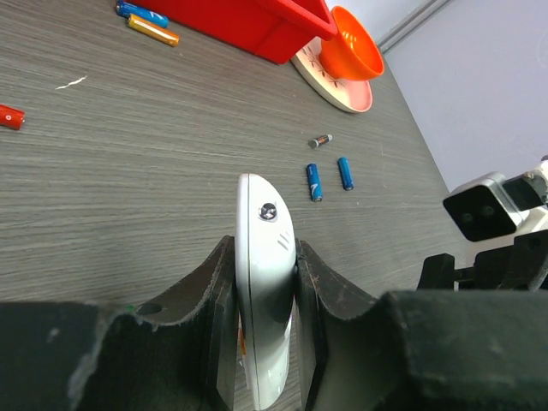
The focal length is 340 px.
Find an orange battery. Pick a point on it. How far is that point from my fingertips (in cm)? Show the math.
Where the fingertips would meet: at (267, 248), depth ≈ 14.9 cm
Orange battery: at (138, 23), depth ≈ 26.8 cm
Forward = object depth − fingertip depth = 26.8 − 14.9 = 11.9 cm
Right of the fingertips ≈ -10.7 cm
Down from the fingertips ≈ -16.6 cm
Total distance = √(forward² + right² + down²) = √(11.9² + (-10.7)² + (-16.6)²) = 23.1 cm
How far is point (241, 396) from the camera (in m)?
0.205
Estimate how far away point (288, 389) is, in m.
0.229
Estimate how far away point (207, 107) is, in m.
0.296
